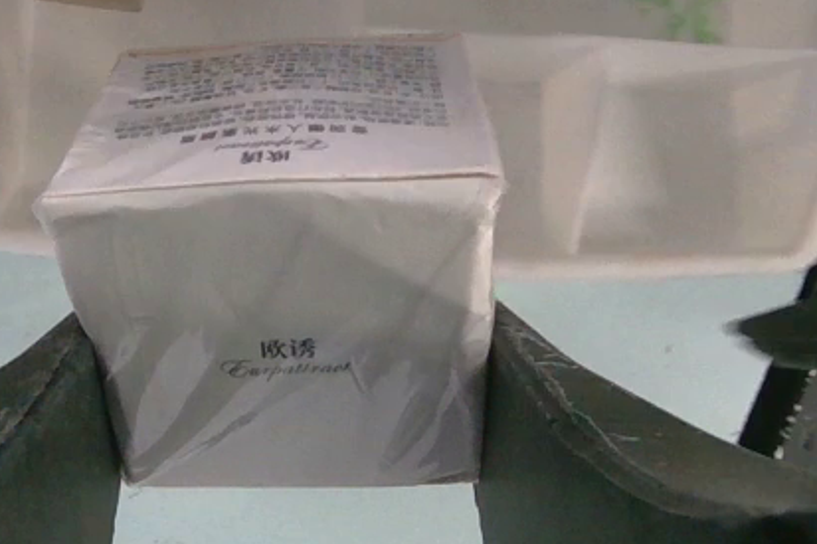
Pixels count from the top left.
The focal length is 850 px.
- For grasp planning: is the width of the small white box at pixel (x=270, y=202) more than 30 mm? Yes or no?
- Yes.
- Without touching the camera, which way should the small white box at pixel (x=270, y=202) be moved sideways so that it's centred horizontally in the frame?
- Right.
